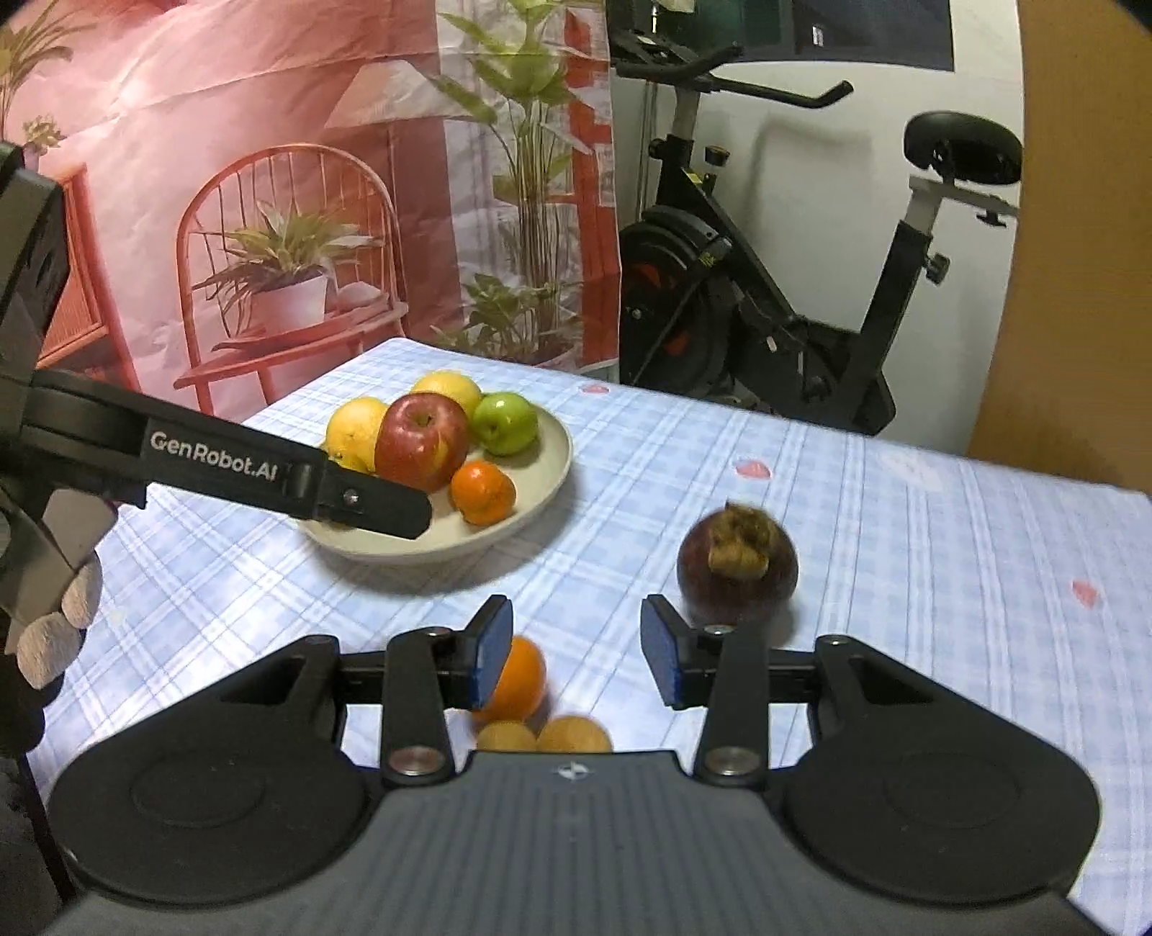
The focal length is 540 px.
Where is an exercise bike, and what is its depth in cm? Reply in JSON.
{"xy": [710, 326], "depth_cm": 113.0}
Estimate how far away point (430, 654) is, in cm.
8.8
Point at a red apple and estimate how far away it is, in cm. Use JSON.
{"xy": [422, 443], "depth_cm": 31.4}
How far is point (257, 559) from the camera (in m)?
0.304
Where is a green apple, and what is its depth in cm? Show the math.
Position in the image: (502, 420)
Opposite edges: (482, 399), (528, 445)
Size in pixels = √((528 - 482)² + (445 - 399)²) = 65 px
Physical size ≈ 4.6 cm
Distance = focal length × physical size / size in pixels = 540 × 4.6 / 65 = 38.2 cm
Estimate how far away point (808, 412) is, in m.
1.008
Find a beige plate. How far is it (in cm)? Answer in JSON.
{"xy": [538, 472], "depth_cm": 36.8}
